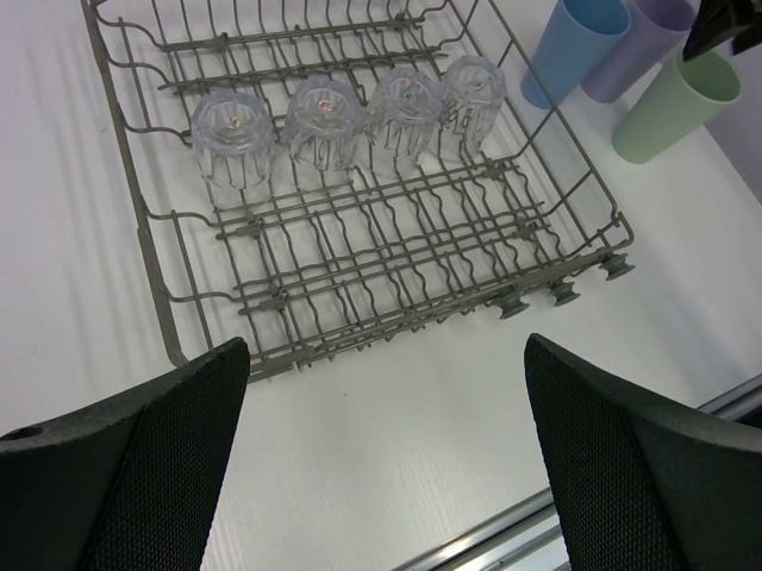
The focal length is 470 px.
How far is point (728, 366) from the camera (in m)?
0.529
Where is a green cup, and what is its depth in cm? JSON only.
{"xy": [688, 92], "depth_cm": 50.2}
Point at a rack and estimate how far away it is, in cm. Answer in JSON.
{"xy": [331, 270], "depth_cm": 47.1}
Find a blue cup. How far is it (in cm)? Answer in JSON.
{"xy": [584, 30], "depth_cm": 50.2}
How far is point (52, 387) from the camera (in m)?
0.385
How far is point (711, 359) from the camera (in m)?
0.528
